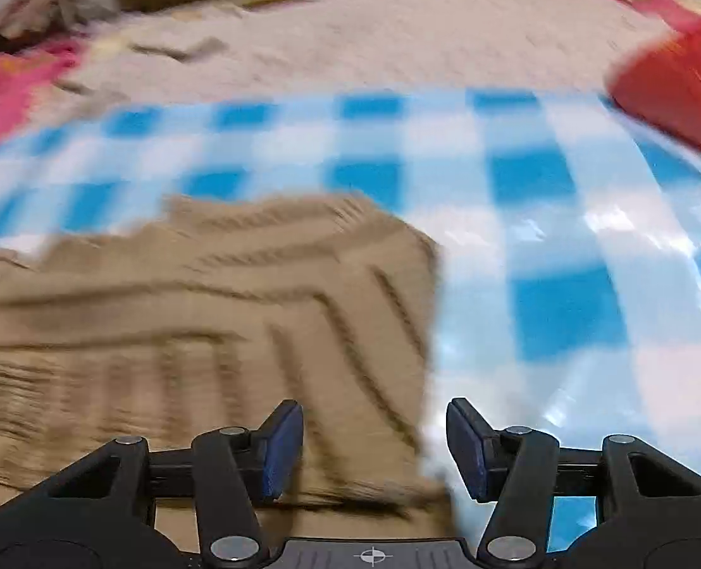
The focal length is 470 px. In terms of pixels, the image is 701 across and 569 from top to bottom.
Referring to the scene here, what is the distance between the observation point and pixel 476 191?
291 mm

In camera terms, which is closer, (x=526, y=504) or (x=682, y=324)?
(x=526, y=504)

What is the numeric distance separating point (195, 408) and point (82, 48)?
1.013 metres

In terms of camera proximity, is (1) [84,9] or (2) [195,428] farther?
(1) [84,9]

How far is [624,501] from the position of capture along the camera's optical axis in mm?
61

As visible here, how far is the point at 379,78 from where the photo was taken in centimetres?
46.8

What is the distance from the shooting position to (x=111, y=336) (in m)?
0.205

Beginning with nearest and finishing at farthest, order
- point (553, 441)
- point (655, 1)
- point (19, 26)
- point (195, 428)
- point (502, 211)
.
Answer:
point (553, 441) → point (195, 428) → point (502, 211) → point (655, 1) → point (19, 26)

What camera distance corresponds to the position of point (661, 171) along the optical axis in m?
0.260

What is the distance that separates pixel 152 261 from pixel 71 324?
2.23 inches

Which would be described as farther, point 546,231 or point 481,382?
point 546,231

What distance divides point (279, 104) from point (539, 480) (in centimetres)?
39.4

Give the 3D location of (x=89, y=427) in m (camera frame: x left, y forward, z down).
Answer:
(0.110, 0.172, 0.059)

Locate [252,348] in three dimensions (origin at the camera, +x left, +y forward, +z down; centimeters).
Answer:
(4.1, 19.5, 2.6)

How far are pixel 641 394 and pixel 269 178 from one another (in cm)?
26.5

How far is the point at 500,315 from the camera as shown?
226mm

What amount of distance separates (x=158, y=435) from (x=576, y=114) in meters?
0.353

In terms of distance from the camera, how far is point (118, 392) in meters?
0.182

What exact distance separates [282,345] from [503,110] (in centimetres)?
27.1

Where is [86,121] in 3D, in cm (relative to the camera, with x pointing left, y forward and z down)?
(27.5, 41.7, -17.0)

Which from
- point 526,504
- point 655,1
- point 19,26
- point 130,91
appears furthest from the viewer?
point 19,26

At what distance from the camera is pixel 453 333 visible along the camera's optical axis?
0.735ft

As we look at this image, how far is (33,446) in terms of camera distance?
6.68 inches
